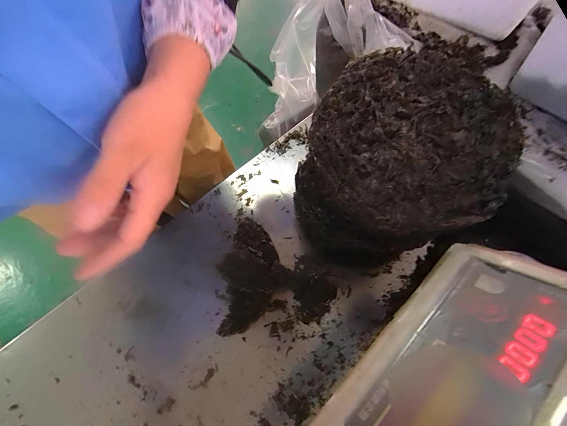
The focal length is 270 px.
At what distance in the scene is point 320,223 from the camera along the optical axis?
39.2cm

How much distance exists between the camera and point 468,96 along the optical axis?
303mm

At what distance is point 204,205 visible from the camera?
1.672ft

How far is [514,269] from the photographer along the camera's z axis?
0.23 meters

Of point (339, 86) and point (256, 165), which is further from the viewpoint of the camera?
point (256, 165)

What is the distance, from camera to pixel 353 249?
38.1cm

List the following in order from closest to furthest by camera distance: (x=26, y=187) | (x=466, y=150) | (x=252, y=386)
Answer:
1. (x=26, y=187)
2. (x=466, y=150)
3. (x=252, y=386)

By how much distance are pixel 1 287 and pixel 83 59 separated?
1.50m

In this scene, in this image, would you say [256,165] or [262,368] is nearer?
[262,368]

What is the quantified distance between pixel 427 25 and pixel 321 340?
0.52 m

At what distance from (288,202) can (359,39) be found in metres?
0.28

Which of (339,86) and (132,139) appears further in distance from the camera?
(339,86)

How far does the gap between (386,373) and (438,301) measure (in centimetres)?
7.7

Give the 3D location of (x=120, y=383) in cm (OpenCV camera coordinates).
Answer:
(-23.7, 24.7, 39.7)

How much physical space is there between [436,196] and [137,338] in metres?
0.45

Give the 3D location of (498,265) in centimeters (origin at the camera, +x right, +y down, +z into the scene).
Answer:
(18.7, 4.5, 23.8)

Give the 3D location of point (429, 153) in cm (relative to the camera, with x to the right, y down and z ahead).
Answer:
(15.0, -6.1, 28.2)

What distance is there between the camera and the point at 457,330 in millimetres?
219

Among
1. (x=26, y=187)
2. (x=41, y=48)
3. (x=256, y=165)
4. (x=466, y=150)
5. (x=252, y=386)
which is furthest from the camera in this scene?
(x=256, y=165)

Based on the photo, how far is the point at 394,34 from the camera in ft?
1.34

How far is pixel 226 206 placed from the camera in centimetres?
50.8

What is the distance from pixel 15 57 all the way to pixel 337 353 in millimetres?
448

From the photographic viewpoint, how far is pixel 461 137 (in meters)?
0.28
